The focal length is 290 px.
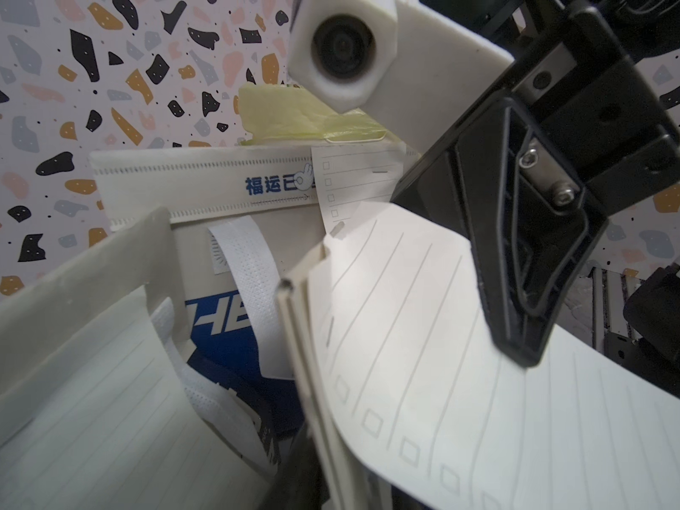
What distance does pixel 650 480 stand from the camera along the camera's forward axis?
0.197 ft

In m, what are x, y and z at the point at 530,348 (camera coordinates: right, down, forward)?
(0.050, 0.023, 0.071)

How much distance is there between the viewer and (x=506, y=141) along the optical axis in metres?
0.092

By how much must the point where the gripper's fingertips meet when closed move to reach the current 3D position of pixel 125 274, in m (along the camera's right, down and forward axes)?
(-0.091, -0.046, 0.026)

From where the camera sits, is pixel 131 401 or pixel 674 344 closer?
pixel 131 401

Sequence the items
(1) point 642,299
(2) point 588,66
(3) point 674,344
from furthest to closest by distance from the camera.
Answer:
(1) point 642,299
(3) point 674,344
(2) point 588,66

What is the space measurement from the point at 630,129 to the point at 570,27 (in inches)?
1.60

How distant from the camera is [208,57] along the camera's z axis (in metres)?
0.593

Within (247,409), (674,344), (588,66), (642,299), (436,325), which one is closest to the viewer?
(436,325)

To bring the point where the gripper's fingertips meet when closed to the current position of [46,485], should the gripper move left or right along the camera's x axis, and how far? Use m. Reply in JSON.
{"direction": "left", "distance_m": 0.088}

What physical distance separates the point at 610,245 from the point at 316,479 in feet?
2.253

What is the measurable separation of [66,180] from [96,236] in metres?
0.091

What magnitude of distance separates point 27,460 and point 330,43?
0.140 m

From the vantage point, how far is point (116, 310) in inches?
4.37

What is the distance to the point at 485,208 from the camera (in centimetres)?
9.0

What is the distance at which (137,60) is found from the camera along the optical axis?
51.2cm

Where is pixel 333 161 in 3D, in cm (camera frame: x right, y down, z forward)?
(-0.4, -5.6, 18.8)

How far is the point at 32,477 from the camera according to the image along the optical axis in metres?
0.080

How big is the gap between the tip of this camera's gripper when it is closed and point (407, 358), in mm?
45

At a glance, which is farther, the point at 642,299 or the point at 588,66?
the point at 642,299

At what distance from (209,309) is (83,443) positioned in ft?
0.344

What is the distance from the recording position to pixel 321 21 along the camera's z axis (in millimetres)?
89

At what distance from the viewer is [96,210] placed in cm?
51.6

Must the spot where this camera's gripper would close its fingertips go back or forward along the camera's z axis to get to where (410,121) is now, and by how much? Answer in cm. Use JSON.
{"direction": "forward", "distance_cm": 2.7}

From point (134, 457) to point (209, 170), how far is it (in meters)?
0.126

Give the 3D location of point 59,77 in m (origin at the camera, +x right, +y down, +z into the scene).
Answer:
(-0.400, -0.238, 0.449)

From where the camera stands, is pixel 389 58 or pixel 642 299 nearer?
pixel 389 58
